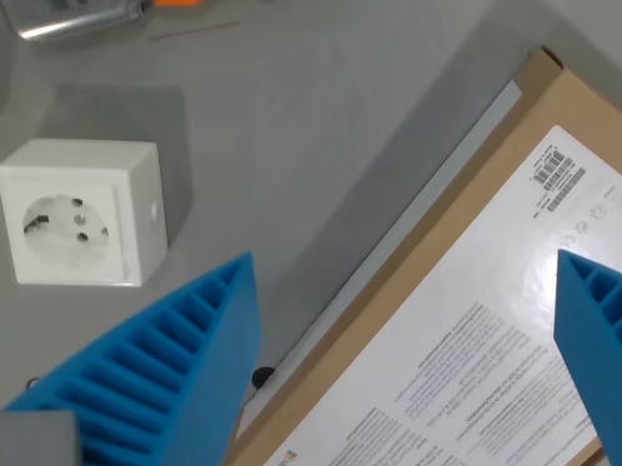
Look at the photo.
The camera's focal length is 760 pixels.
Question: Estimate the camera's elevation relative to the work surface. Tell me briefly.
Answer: The camera is 0.385 m above the work surface.

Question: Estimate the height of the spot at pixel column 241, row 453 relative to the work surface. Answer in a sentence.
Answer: Relative to the work surface, the height of the spot at pixel column 241, row 453 is 0.057 m.

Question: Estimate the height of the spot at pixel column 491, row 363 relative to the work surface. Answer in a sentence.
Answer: The spot at pixel column 491, row 363 is 0.059 m above the work surface.

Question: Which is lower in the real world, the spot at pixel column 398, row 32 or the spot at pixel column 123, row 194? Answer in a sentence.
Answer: The one that's lower is the spot at pixel column 398, row 32.

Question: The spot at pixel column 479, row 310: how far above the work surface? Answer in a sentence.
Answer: The spot at pixel column 479, row 310 is 0.060 m above the work surface.

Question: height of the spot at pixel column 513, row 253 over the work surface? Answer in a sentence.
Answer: Measured up from the work surface, the spot at pixel column 513, row 253 is at 0.060 m.

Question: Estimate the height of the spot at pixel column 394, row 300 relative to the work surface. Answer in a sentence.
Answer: Measured up from the work surface, the spot at pixel column 394, row 300 is at 0.058 m.

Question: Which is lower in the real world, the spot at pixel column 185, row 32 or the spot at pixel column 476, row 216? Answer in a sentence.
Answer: The one that's lower is the spot at pixel column 185, row 32.

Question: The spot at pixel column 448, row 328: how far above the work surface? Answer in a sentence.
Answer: Relative to the work surface, the height of the spot at pixel column 448, row 328 is 0.060 m.

